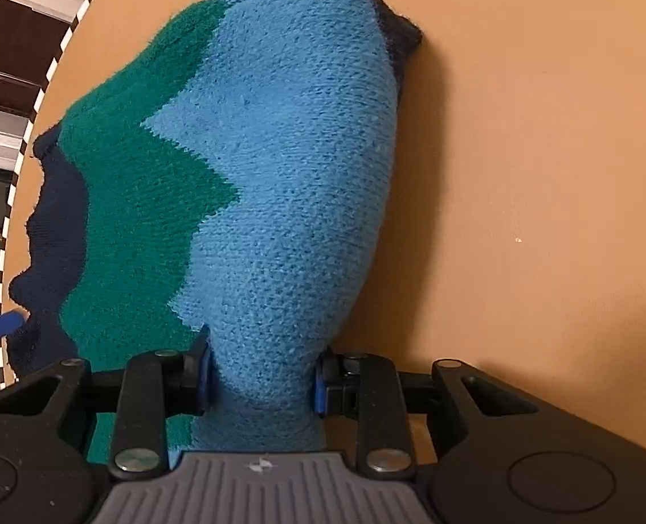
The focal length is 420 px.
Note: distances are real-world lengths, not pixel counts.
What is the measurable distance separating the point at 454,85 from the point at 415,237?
0.199 ft

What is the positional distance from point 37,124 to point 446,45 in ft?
1.624

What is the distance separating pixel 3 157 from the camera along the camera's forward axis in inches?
73.99

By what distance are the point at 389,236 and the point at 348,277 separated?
61 mm

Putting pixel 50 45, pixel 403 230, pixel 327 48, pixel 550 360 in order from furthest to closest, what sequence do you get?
pixel 50 45, pixel 403 230, pixel 550 360, pixel 327 48

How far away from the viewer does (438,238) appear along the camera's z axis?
14.9 centimetres

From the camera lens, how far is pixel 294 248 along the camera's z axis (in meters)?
0.098

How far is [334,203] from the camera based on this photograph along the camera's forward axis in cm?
9.8

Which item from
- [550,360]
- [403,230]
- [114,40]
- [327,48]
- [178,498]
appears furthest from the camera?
[114,40]

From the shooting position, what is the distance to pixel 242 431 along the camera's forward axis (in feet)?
0.350

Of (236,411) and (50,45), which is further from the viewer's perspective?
(50,45)

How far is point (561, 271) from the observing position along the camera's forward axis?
124 millimetres

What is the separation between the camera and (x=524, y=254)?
0.132 m

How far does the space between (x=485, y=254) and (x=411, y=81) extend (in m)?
0.073

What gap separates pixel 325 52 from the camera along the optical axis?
10.1 cm

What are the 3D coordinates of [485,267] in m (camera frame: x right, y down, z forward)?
(0.055, 0.002, 0.139)

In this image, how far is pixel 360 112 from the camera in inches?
3.92

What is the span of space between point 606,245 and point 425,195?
68 mm

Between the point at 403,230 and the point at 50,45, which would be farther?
the point at 50,45

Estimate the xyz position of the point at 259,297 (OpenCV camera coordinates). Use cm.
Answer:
(-1.5, 0.8, 10.0)

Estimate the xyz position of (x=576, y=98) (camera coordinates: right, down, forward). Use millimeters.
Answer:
(92, -55, 126)

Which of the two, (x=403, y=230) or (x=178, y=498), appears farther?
(x=403, y=230)

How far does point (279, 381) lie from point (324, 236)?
0.036 meters
